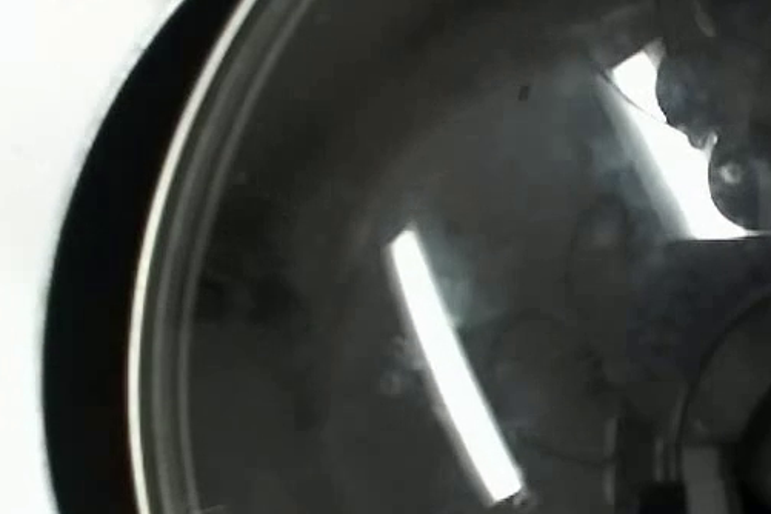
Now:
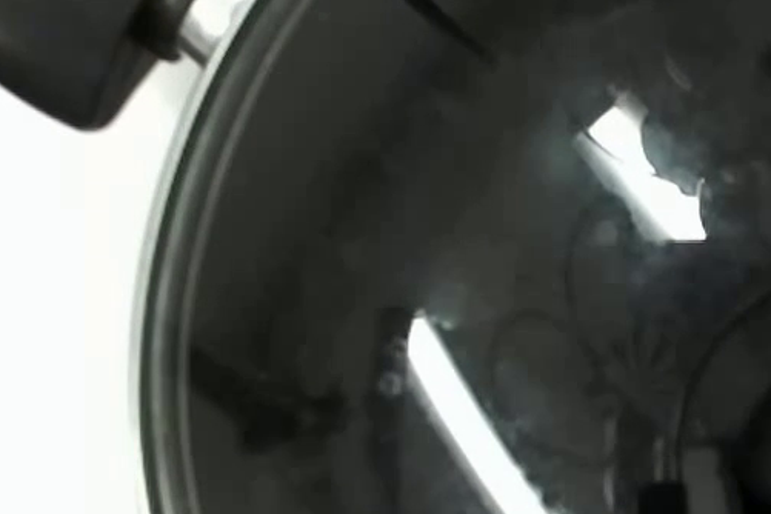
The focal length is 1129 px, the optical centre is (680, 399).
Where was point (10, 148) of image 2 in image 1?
[12, 19]
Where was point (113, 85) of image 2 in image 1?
out of view
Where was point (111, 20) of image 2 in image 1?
out of view
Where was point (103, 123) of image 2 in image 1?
out of view
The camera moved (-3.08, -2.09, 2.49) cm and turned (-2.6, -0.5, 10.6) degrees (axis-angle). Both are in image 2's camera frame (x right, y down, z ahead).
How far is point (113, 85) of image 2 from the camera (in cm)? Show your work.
Same point in image 1: out of view, so can't triangulate
Depth by eye ≈ 20.2 cm
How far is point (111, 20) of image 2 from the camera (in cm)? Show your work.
Same point in image 1: out of view, so can't triangulate
Depth by eye ≈ 19.5 cm
